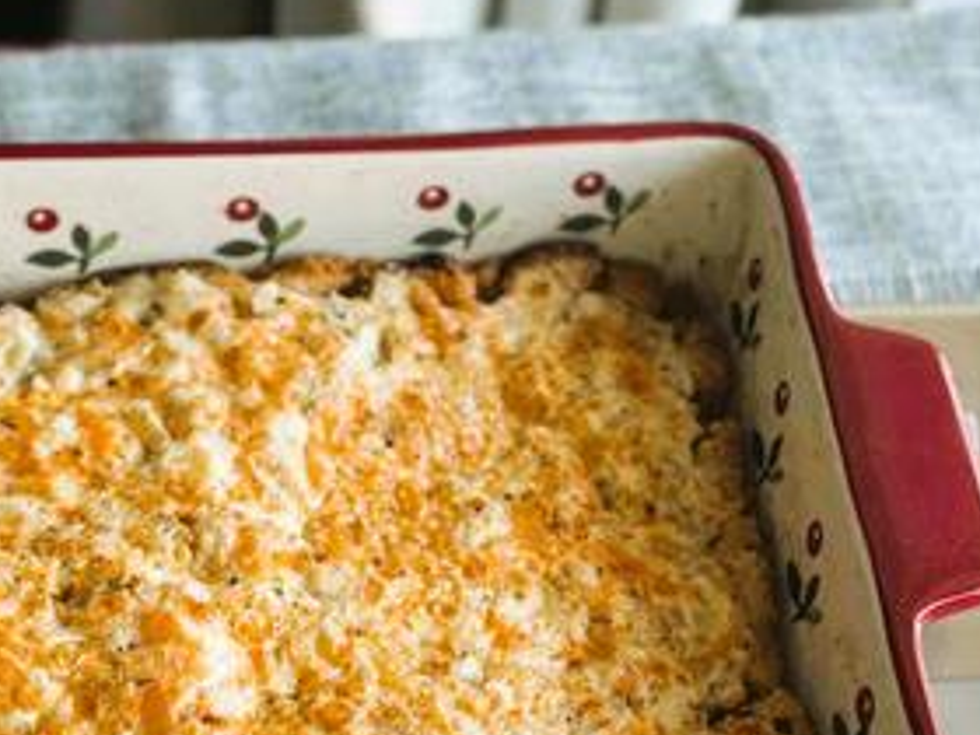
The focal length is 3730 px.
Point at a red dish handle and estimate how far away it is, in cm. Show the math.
Position in the image: (915, 474)
Edge pixels: (873, 327), (953, 610)
Span in the image = sqrt((953 - 873)^2 + (610 - 327)^2) = 294 px
Physical span: about 7.4 cm
Depth = focal length * physical span / span in the image = 3730 * 7.4 / 294 = 93.9 cm
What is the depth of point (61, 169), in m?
0.989
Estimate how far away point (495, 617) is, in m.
0.957
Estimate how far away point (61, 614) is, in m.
0.950
